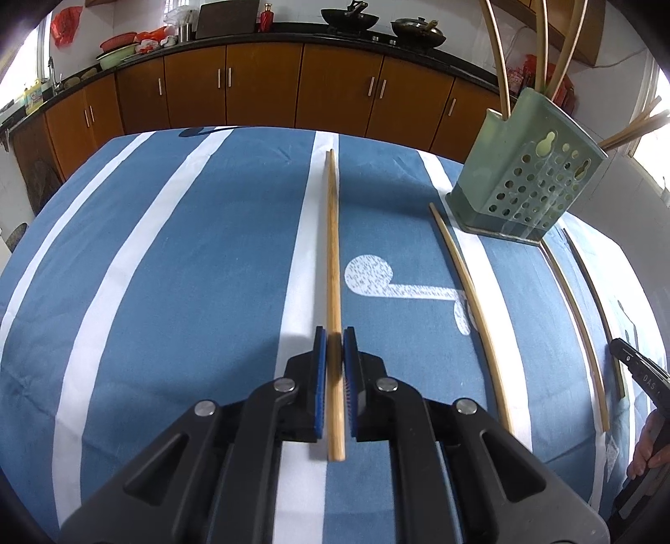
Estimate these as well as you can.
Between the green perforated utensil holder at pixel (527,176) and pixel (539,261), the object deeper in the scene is pixel (539,261).
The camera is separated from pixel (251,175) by 8.1 inches.
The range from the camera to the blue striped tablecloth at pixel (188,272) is 5.4 inches.
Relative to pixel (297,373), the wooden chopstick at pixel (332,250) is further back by 3.0 inches.
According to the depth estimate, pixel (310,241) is 6.6 inches from the camera.
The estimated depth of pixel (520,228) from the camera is 8.0 inches.
